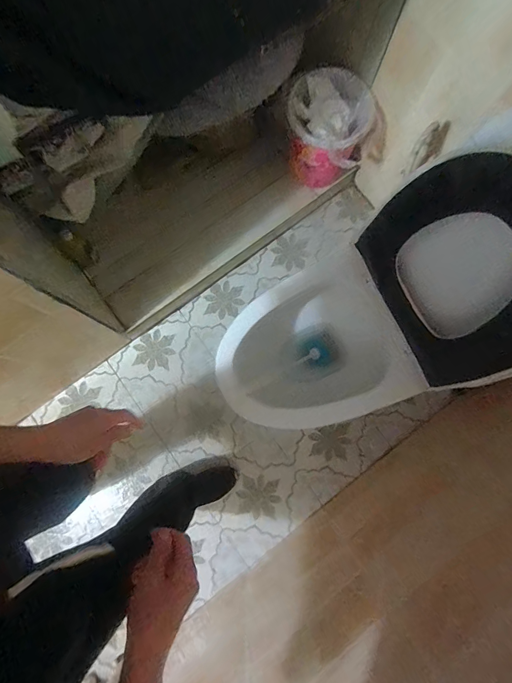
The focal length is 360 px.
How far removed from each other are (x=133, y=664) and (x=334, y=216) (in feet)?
4.093

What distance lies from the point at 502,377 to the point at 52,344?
3.089ft

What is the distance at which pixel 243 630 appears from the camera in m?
0.808

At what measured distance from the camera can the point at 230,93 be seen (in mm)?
946

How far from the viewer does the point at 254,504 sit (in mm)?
1129

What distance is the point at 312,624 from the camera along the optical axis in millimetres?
678

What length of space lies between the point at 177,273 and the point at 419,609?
1001 mm

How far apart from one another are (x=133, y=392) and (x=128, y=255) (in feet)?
1.435

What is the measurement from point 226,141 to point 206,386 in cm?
75.3

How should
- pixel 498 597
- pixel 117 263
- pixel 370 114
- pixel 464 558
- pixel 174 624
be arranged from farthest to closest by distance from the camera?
1. pixel 117 263
2. pixel 370 114
3. pixel 464 558
4. pixel 498 597
5. pixel 174 624

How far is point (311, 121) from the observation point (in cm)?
98.0

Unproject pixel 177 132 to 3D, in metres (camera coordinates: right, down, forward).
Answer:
(-0.212, -0.563, 0.974)

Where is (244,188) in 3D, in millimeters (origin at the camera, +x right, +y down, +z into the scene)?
(-38, -502, 1187)

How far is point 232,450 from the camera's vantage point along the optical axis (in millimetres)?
1158

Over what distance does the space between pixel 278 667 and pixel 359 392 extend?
0.550m

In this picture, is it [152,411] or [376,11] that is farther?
[152,411]

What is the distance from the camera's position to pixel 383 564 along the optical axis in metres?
0.692

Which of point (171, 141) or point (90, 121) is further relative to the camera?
point (171, 141)

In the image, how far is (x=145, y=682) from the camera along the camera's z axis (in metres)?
0.346

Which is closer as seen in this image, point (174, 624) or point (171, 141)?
point (174, 624)

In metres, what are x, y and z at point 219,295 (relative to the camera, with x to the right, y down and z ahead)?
(-0.124, -0.155, 1.229)

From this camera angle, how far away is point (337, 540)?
0.887m

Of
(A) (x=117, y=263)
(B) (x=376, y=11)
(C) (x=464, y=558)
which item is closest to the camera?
(C) (x=464, y=558)
